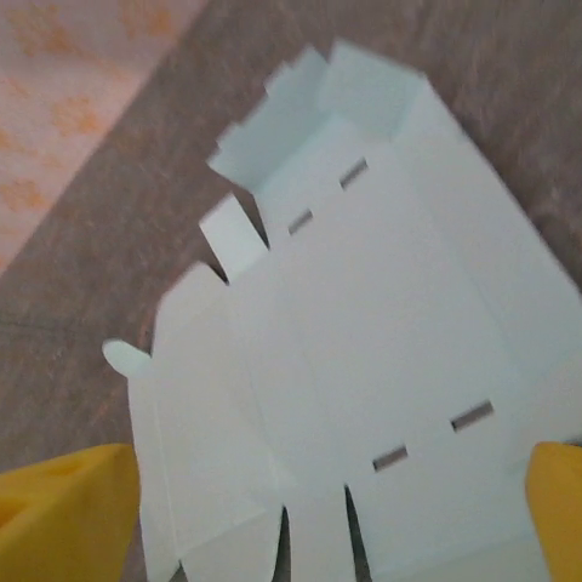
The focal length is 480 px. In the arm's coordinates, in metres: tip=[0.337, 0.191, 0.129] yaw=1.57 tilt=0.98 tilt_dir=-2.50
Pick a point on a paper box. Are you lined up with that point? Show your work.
Paper box: at (363, 352)
Where the gripper would land if lowered vertically: (541, 443)
Offset right in the image ~ -0.083 m
Offset up in the image ~ 0.042 m
Image right, in the arm's axes = (cos(yaw), sin(yaw)) = (cos(1.57), sin(1.57)) = (0.001, 1.000)
Image up, in the arm's axes = (-sin(yaw), cos(yaw)) = (-1.000, 0.001)
Move = offset right * image right + offset up * image up = -0.083 * (0.001, 1.000) + 0.042 * (-1.000, 0.001) = (-0.042, -0.083) m
New position = tip + move = (0.337, 0.191) + (-0.042, -0.083) = (0.295, 0.108) m
Length of the move = sqrt((-0.042)**2 + (-0.083)**2) = 0.093 m
Lined up (within 0.02 m)? 0.093 >= 0.02, so no
